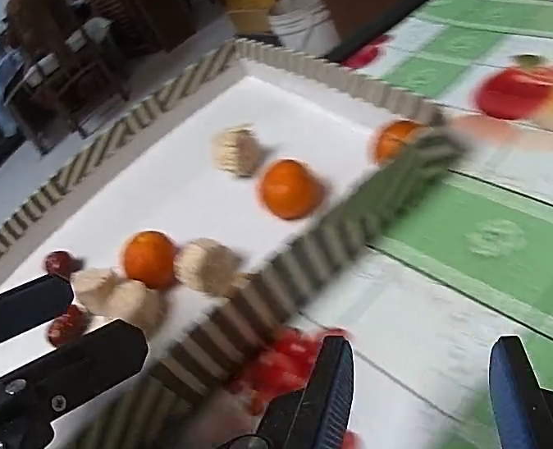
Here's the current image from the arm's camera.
- the tray at <327, 249> depth from viewpoint: 22.3 cm.
- the surface at <100, 346>–the surface at <94, 419> distance: 5.7 cm.
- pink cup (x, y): Not in view.
